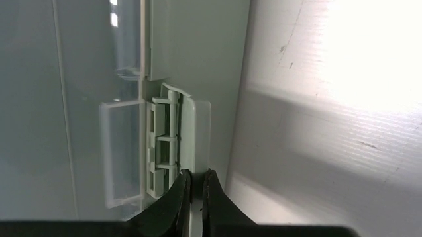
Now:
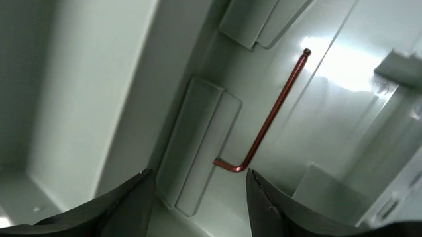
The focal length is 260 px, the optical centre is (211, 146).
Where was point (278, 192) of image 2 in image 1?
on the gripper
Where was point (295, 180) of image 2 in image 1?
hidden
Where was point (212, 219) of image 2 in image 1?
hidden
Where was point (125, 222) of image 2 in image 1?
on the gripper
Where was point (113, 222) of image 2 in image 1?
on the gripper
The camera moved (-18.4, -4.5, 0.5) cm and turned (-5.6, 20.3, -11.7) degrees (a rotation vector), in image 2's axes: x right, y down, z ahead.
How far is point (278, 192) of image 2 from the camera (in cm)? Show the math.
In image 1: it moves with the camera, so can't triangulate
Depth ~ 10.8 cm
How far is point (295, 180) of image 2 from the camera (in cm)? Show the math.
In image 1: hidden, so can't triangulate
Depth ~ 26.4 cm
